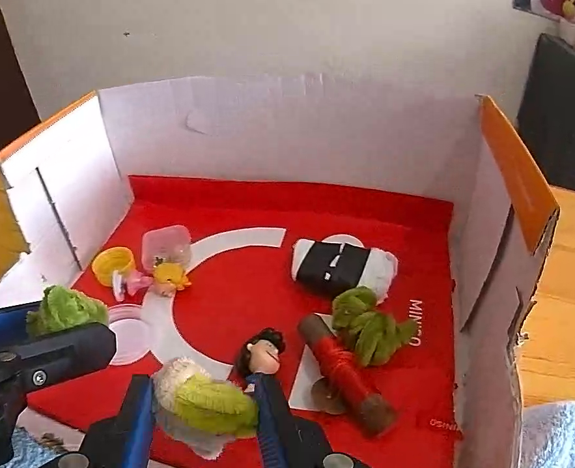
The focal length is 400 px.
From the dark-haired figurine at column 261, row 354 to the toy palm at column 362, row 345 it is 4.9 cm.
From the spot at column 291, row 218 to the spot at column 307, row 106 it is 8.4 cm.
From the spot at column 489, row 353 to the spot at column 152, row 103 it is 26.6 cm.
